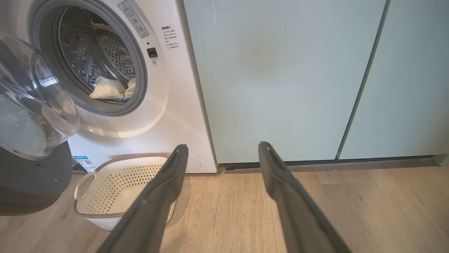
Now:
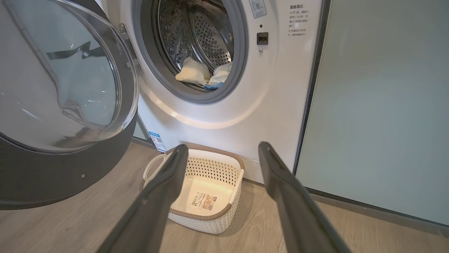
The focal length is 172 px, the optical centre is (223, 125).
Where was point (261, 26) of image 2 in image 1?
[148, 43]
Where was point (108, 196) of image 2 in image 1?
[42, 235]
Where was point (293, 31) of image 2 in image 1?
[170, 45]
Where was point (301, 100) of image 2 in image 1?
[194, 94]
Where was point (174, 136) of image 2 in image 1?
[102, 153]
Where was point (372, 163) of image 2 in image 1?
[257, 129]
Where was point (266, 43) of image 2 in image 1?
[156, 55]
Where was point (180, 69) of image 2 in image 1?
[94, 88]
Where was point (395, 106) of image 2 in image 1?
[251, 86]
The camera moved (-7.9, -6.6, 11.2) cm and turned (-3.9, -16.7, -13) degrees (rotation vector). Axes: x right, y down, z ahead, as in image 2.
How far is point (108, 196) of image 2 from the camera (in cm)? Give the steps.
In image 1: (42, 235)
Lens distortion: too large to triangulate
Estimated depth ≈ 69.4 cm
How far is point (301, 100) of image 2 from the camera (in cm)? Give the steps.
In image 1: (194, 94)
Lens distortion: small
With the camera's turn undone = (194, 94) rotated by (3.9, 16.7, 13) degrees = (253, 82)
Disparity in x = 253 - 301 = -48 px
Pixels from centre = 253 - 223 = 30 px
Depth = (focal length * move right - pixels from centre * move ahead) / disparity = (172 * (-7.9) - 30 * 11.2) / (-48) = (-1358.8 - 336) / (-48) = -1694.8 / (-48) = 35.3 cm
